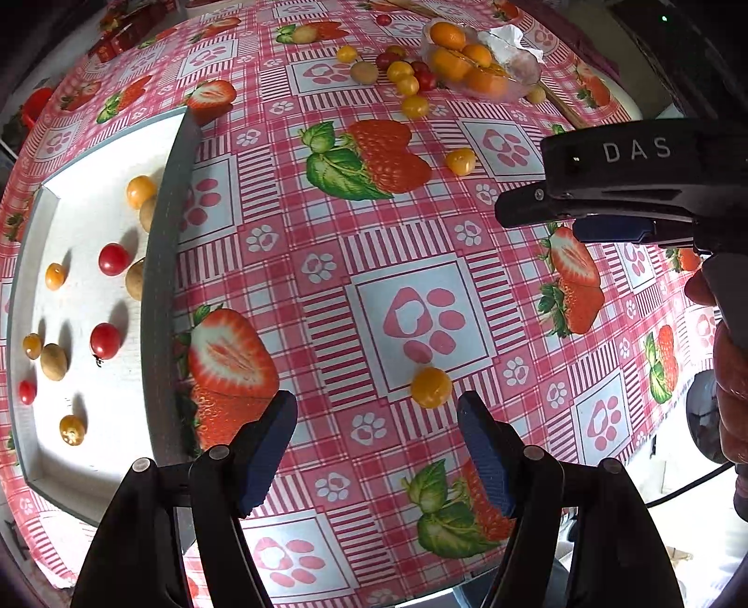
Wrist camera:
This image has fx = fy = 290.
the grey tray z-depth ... 131 millimeters.
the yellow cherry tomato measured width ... 22 millimeters.
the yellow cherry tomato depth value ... 143 millimeters.
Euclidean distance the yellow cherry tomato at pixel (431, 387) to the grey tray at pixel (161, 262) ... 167 millimeters.
